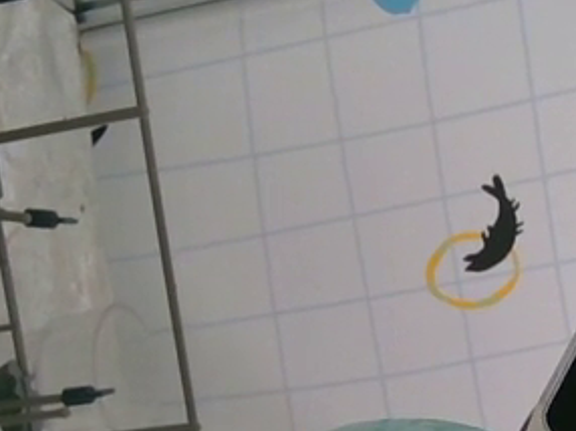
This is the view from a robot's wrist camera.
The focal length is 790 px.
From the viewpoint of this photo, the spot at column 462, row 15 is 69.9 cm away.
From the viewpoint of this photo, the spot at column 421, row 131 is 69.7 cm away.
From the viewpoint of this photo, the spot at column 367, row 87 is 71.4 cm away.
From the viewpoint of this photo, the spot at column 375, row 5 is 71.9 cm away.
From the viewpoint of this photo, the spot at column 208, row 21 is 75.7 cm away.
